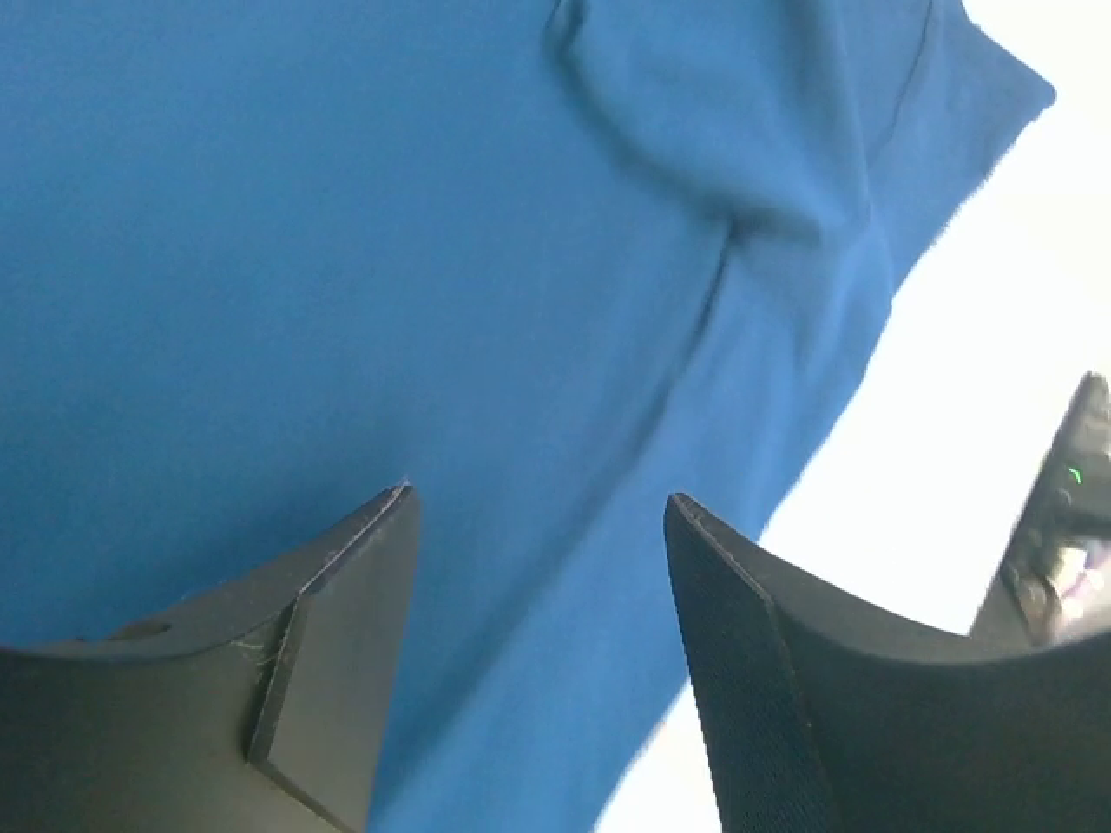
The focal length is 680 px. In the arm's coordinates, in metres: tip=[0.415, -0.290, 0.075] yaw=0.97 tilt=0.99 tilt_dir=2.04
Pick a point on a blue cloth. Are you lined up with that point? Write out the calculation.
Blue cloth: pixel (561, 268)
Going straight down, the gripper lands at: (423, 477)
Gap right in the picture ≈ 0.046 m
Gap up in the picture ≈ 0.063 m
Picture right, in the arm's axes = (cos(yaw), sin(yaw)) = (cos(0.97), sin(0.97)) = (0.565, 0.825)
Picture up, in the arm's axes = (-sin(yaw), cos(yaw)) = (-0.825, 0.565)
Move = gap right × picture right + gap up × picture up = 0.046 × (0.565, 0.825) + 0.063 × (-0.825, 0.565) = (-0.026, 0.074) m
Target = tip + move = (0.415, -0.290) + (-0.026, 0.074) = (0.389, -0.216) m
Distance to move = √((-0.026)² + 0.074²) = 0.078 m
Lined up (within 0.02 m)? 0.078 ≥ 0.02, so no
